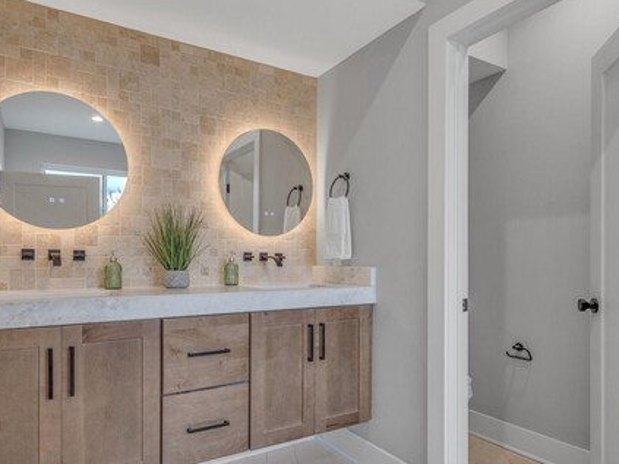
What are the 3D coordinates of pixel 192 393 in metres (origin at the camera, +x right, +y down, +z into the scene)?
(-0.49, 0.68, 1.77)

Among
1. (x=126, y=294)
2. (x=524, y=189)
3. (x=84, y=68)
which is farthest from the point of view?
(x=524, y=189)

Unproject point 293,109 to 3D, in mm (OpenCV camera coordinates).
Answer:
(-108, -779, 2862)

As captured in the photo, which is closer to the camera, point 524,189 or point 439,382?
point 439,382

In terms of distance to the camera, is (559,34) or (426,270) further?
(559,34)

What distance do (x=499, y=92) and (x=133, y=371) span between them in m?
2.59

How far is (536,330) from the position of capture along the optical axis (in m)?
2.49

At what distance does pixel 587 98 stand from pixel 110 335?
2.55 metres

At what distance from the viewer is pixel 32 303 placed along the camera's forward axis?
1.46 metres

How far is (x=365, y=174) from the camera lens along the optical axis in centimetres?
245

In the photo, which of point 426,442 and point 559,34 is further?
point 559,34

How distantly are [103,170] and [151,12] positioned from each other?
79 centimetres

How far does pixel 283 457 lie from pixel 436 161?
179 centimetres

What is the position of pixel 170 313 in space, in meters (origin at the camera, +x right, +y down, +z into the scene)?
(-0.57, 0.34, 1.73)

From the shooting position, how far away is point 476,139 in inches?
115

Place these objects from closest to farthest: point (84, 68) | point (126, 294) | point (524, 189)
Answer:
point (126, 294)
point (84, 68)
point (524, 189)

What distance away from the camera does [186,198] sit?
244 centimetres

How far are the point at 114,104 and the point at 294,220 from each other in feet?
3.96

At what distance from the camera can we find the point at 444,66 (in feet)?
6.40

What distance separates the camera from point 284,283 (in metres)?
2.70

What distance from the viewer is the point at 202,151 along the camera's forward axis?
2.50 m

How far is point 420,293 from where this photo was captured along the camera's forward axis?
205cm

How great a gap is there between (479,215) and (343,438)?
161 cm
